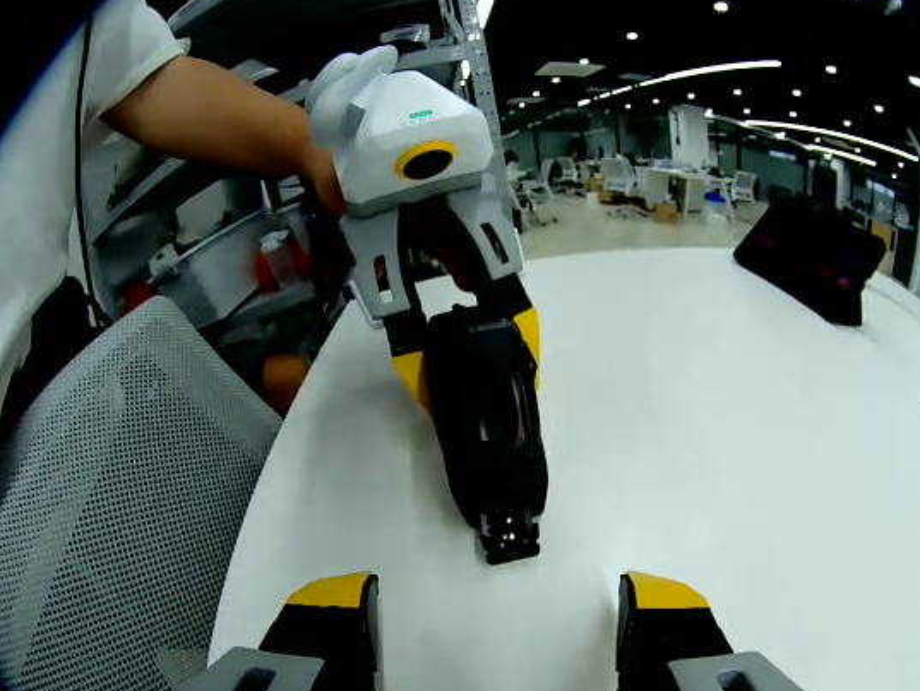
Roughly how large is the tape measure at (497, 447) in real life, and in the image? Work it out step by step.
Physical size ≈ 12.2 cm
Edge pixels: (464, 307), (524, 557)
Size in the image = √((524 - 464)² + (557 - 307)²) = 257 px
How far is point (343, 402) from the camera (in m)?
0.28
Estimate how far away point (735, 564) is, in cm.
12.4
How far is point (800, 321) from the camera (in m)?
0.27
